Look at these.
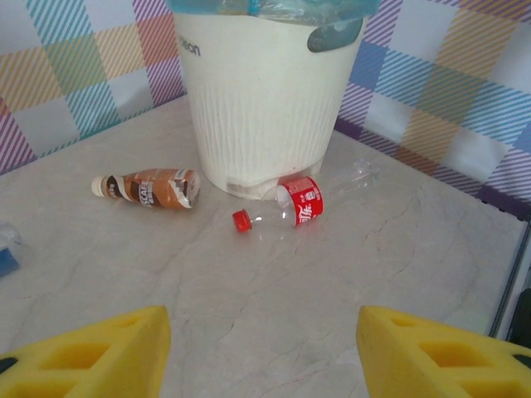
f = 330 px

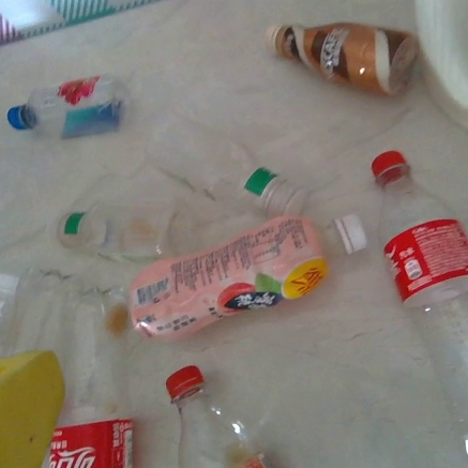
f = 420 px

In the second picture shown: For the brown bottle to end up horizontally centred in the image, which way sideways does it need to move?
left
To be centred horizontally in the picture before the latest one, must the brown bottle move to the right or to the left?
right
